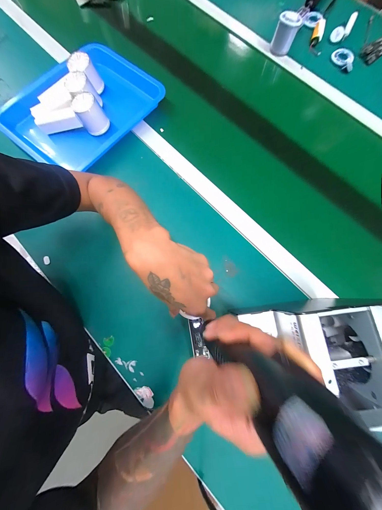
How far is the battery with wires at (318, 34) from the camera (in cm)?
49.8
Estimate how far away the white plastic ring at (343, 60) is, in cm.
49.2
